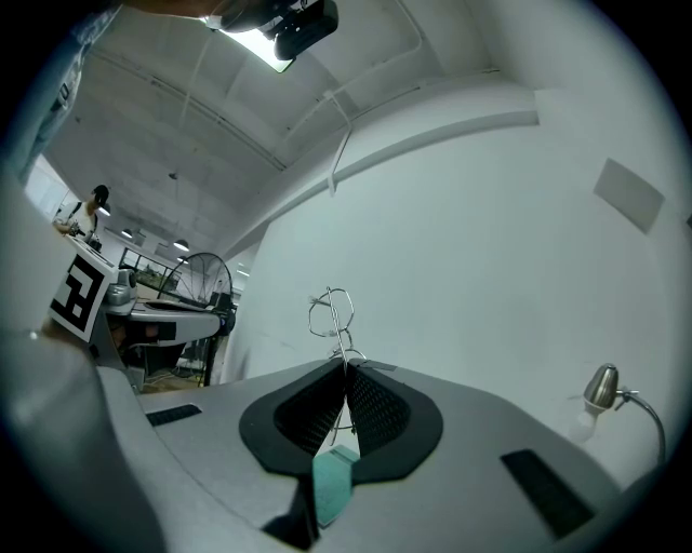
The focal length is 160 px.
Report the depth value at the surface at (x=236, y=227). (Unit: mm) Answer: Maybe 3078 mm.
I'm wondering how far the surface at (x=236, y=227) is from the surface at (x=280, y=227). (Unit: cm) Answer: That's roughly 257.4 cm.
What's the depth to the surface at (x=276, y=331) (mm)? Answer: Approximately 814 mm.
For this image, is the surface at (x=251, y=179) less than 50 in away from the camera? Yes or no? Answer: no
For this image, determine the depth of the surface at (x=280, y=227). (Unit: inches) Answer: That's 53.9 in.
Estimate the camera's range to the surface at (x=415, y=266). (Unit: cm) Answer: Depth: 48.2 cm.
